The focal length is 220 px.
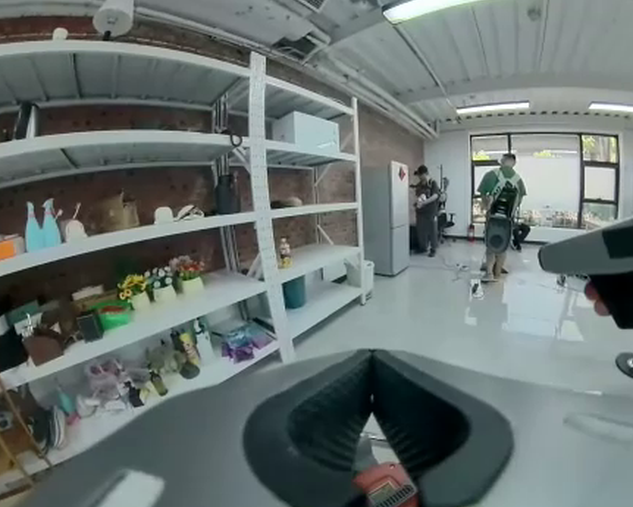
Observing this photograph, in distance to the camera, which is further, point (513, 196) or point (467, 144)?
point (467, 144)

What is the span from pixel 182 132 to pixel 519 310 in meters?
2.57

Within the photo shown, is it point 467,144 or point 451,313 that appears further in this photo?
point 467,144

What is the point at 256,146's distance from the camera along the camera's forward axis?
1127mm

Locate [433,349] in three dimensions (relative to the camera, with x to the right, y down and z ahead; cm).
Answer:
(74.9, 64.7, 126.6)

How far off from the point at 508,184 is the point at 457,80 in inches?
71.51

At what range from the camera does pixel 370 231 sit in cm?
265.9

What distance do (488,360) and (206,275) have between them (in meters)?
1.91

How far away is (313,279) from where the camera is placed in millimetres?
2313

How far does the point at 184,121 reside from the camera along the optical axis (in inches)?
53.17

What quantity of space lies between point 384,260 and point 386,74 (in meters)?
2.52

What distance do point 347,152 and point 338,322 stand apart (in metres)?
1.98

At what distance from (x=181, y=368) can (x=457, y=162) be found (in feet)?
17.79

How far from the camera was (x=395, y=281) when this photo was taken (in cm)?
249.5

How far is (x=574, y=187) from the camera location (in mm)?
2516

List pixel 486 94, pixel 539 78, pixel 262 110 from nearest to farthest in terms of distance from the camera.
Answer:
1. pixel 262 110
2. pixel 539 78
3. pixel 486 94

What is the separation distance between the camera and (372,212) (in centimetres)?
257.3

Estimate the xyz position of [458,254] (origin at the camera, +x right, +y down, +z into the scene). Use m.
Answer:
(2.343, 0.032, 3.197)

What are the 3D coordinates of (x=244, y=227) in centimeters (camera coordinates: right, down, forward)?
(-57.1, -20.5, 178.5)

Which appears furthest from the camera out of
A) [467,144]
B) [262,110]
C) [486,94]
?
[467,144]

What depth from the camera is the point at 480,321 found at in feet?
4.65

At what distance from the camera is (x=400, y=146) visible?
3544 mm

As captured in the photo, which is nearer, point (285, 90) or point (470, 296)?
point (285, 90)
